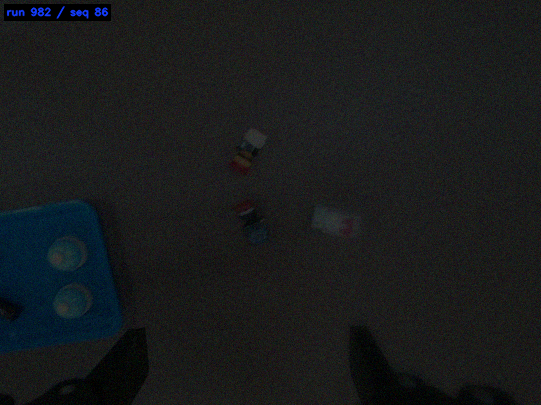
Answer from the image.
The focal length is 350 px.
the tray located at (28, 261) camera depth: 65.1 cm
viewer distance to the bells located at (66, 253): 59.5 cm
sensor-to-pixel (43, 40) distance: 59.6 cm
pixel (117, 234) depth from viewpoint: 63.9 cm
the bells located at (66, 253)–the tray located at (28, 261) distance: 12.1 cm
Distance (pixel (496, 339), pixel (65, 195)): 85.1 cm
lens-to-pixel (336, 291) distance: 63.8 cm
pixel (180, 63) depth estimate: 59.2 cm
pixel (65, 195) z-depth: 63.2 cm
